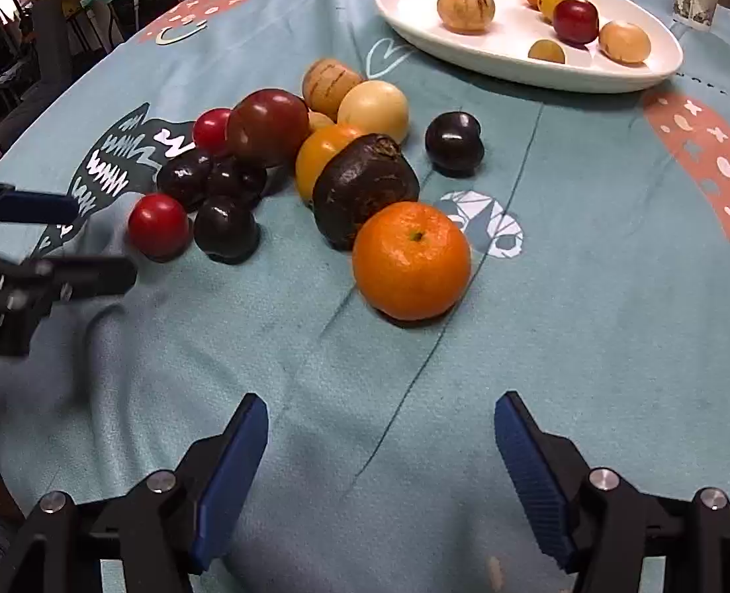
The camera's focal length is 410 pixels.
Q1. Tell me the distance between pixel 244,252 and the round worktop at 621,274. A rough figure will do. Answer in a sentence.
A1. The distance separating pixel 244,252 and the round worktop at 621,274 is roughly 17 centimeters.

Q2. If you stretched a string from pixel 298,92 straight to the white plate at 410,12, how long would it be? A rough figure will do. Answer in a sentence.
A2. The vector from pixel 298,92 to the white plate at 410,12 has a length of 13 centimeters.

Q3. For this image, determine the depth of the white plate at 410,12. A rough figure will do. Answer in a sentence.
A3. The depth at the white plate at 410,12 is 28 centimeters.

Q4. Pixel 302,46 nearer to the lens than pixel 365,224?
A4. No.

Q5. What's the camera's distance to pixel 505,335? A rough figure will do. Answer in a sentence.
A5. Looking through the camera, pixel 505,335 is about 15 centimeters away.

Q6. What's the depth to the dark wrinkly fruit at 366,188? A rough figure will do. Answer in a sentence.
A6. The range from the camera to the dark wrinkly fruit at 366,188 is 15 centimeters.

